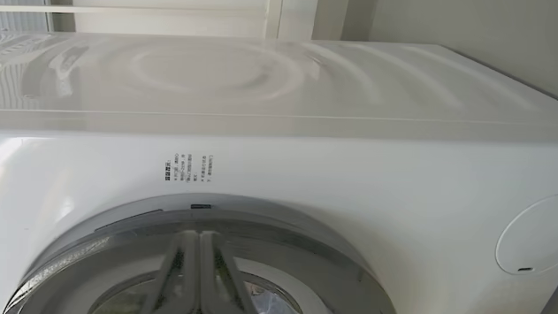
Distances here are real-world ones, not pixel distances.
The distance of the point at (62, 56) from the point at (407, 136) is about 45.5 centimetres.
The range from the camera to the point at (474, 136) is 48.3 centimetres.
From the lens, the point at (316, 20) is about 117.9 centimetres away.
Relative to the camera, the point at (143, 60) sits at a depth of 59.0 centimetres.
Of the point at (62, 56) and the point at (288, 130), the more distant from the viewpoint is the point at (62, 56).
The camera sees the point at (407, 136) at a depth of 46.5 centimetres.
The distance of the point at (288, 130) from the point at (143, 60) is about 26.9 centimetres.
